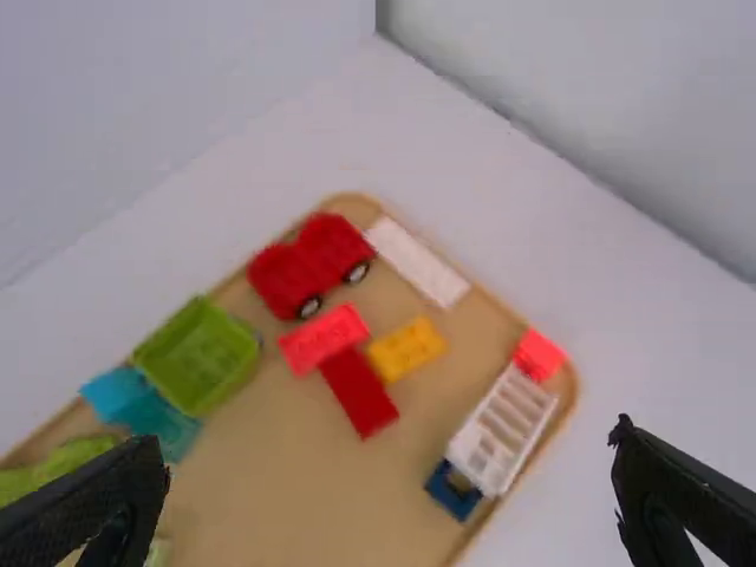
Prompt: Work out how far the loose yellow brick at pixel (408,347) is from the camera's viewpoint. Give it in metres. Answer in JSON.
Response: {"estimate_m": 0.346}

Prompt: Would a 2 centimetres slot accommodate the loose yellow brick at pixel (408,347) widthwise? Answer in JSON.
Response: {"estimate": false}

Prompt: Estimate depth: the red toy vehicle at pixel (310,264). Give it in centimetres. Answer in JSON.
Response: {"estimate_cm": 36.9}

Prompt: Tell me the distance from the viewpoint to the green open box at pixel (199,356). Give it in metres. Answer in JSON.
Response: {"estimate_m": 0.339}

